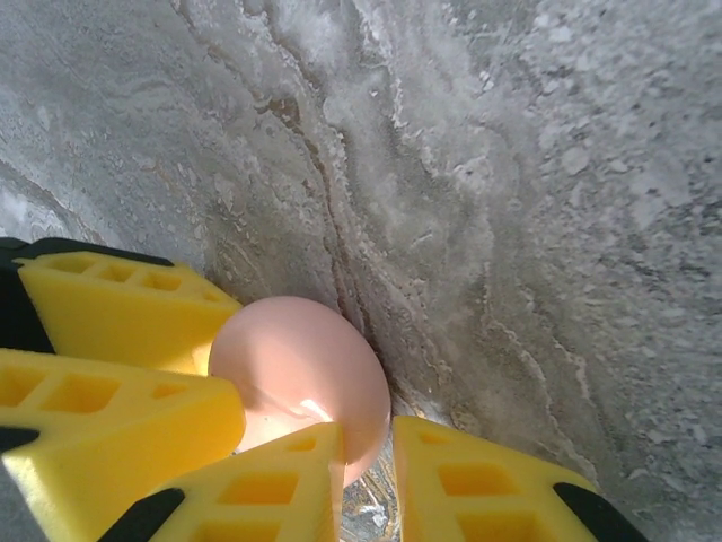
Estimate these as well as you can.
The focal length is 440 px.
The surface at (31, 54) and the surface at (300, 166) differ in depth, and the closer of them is the surface at (300, 166).
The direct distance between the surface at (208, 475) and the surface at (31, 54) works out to 8.0 in.
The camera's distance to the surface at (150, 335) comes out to 4.5 in.
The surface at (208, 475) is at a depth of 2.7 in.
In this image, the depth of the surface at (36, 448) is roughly 2.7 in.
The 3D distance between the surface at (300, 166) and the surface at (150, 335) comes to 2.3 in.
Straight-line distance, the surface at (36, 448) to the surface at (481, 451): 2.8 in.
